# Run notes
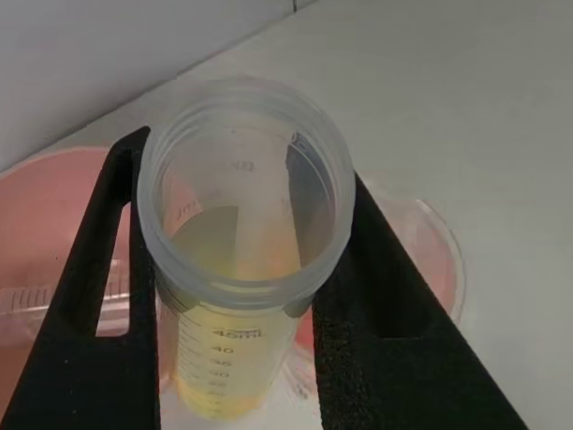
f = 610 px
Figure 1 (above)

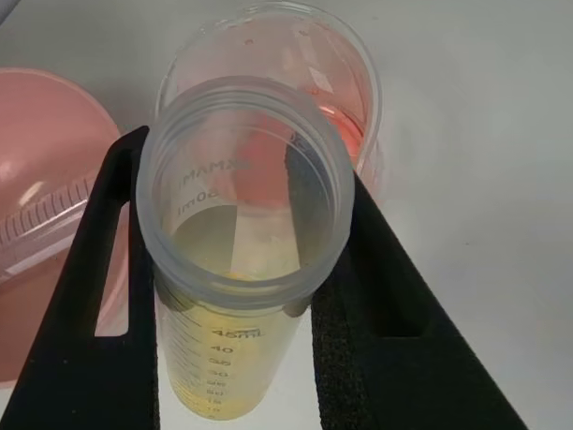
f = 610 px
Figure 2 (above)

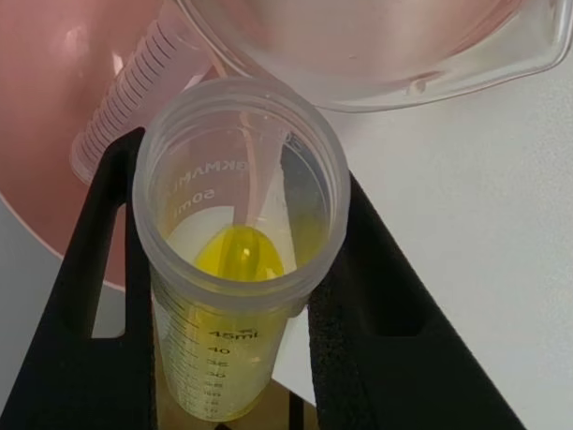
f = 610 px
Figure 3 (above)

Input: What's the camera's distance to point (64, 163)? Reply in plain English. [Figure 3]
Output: The distance from the camera to point (64, 163) comes out to 0.279 meters.
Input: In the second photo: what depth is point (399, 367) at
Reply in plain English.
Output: Point (399, 367) appears at a camera distance of 0.077 meters.
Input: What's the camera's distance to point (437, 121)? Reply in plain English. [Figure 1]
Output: The distance from the camera to point (437, 121) comes out to 0.396 meters.
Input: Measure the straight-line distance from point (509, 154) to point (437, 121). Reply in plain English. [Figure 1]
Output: The straight-line distance between point (509, 154) and point (437, 121) is 0.045 meters.
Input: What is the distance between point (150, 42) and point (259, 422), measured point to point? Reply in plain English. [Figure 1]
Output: The distance from point (150, 42) to point (259, 422) is 0.242 meters.
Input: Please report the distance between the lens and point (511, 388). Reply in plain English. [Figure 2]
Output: The depth of point (511, 388) is 0.297 meters.
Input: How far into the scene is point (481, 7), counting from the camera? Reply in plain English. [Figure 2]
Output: The distance between the lens and point (481, 7) is 0.322 meters.
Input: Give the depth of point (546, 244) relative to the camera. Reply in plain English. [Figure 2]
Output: Seen from the camera, point (546, 244) lies at a depth of 0.303 meters.
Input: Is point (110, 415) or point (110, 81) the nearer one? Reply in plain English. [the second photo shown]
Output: Of point (110, 415) and point (110, 81), the camera is closer to point (110, 415).
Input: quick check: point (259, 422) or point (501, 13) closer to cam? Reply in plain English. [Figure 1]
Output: In the comparison between point (259, 422) and point (501, 13), the closer to the camera is point (259, 422).
